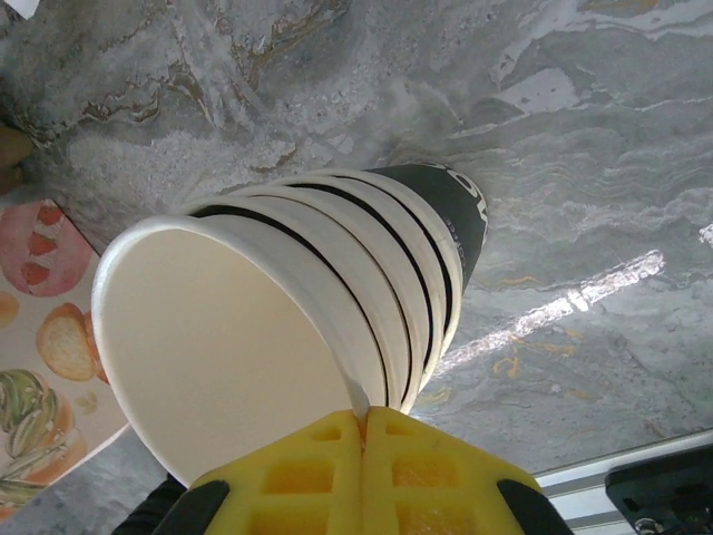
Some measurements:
What's the z-distance of the surface at [130, 39] from the camera? Give it in cm. Answer in a sentence.
From the look of it, the surface at [130, 39] is 29.5 centimeters from the camera.
How far is the surface at [340, 428] from where the picture was taken? Give it in cm. Answer in a sentence.
Measured from the camera, the surface at [340, 428] is 8.2 centimeters away.
Please report the distance between the lens and the surface at [153, 100]. Give it in cm. Tell me briefly.
The surface at [153, 100] sits 30.7 centimeters from the camera.
How far does the card seen at [38, 302] lie from the point of view of this shot? Give it in cm. Answer in a sentence.
Seen from the camera, the card seen at [38, 302] lies at a depth of 34.7 centimeters.
Which is the closer of the two, the surface at [148, 407] or the surface at [602, 192]? Answer in a sentence.
Of the two, the surface at [148, 407] and the surface at [602, 192], the one nearest the camera is the surface at [148, 407].
